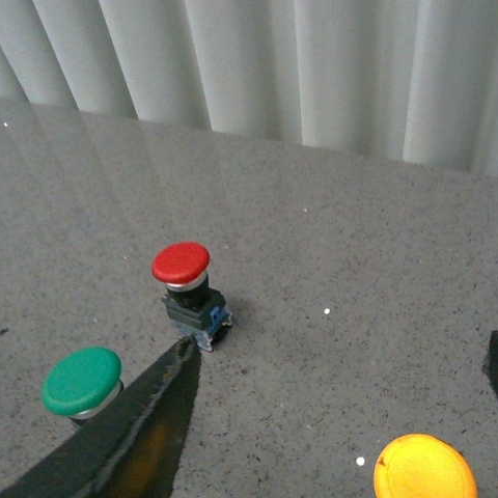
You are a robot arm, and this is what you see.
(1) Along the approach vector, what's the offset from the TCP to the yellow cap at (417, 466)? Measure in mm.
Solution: About 22 mm.
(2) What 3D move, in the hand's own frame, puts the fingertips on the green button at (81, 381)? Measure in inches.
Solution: Move the gripper 4 in left, 3 in down and 3 in forward.
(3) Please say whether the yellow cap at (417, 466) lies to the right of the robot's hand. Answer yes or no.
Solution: yes
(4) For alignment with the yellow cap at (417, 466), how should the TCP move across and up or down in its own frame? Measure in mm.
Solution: To line the gripper up with the yellow cap at (417, 466) in its own frame, it should move 39 mm right and 84 mm down.
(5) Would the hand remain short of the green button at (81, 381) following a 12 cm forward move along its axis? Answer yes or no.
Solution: no
